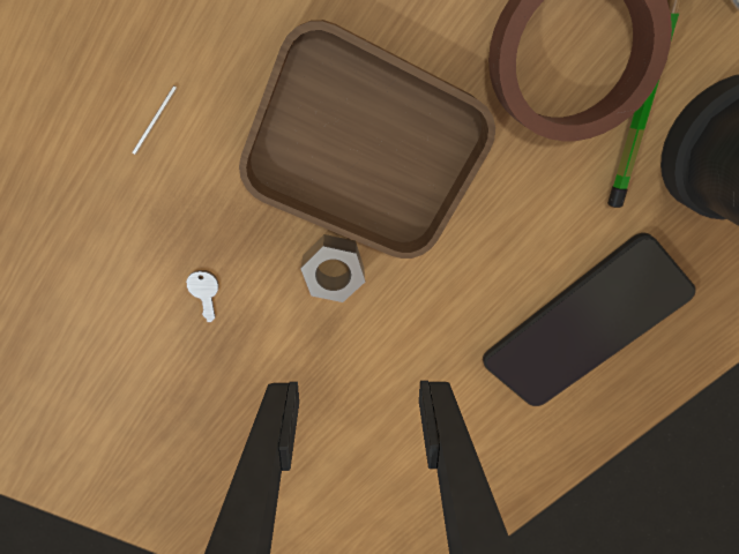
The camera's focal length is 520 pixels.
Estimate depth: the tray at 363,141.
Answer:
32.4 centimeters from the camera.
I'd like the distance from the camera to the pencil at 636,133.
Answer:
Approximately 32.2 centimeters.
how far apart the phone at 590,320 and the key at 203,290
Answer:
~28.6 centimeters
